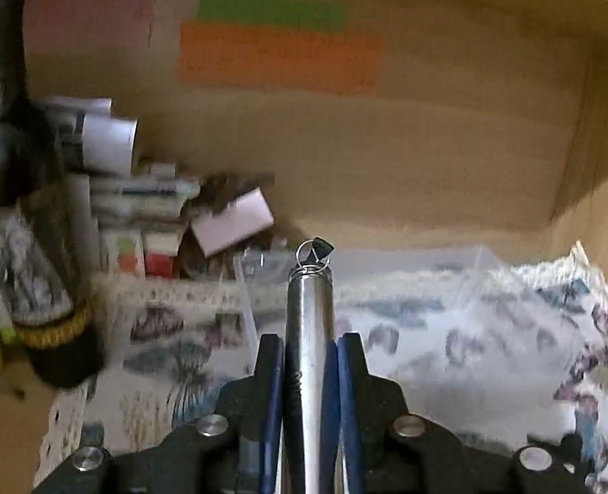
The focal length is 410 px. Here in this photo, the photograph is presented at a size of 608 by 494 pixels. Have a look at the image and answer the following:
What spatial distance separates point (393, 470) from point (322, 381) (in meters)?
0.042

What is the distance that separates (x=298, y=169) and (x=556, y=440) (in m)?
0.369

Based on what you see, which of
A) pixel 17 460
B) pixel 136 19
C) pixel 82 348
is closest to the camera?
pixel 17 460

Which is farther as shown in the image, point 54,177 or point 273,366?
point 54,177

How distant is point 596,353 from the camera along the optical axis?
36.4 centimetres

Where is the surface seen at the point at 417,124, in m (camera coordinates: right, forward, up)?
(0.129, 0.442, 0.139)

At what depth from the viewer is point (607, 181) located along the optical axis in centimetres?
43.2

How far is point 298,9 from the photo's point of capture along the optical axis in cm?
35.7

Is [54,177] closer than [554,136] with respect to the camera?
Yes

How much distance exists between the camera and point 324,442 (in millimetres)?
93

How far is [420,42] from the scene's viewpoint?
0.395 m

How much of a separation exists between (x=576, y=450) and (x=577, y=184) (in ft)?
1.258

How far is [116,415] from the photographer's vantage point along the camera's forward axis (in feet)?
0.851

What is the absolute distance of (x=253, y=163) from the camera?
42.7 cm

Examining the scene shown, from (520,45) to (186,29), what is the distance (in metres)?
0.386

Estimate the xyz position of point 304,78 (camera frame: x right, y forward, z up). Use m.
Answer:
(0.000, 0.394, 0.171)

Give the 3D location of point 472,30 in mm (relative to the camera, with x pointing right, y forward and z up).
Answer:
(191, 394, 246)

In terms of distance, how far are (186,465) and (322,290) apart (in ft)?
0.264

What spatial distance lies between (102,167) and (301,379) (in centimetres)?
26.0

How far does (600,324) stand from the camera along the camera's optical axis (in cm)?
41.6

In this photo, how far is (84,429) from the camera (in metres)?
0.242

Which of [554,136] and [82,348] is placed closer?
[82,348]

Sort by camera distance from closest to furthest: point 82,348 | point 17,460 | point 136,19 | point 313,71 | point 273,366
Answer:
point 273,366 → point 17,460 → point 82,348 → point 136,19 → point 313,71
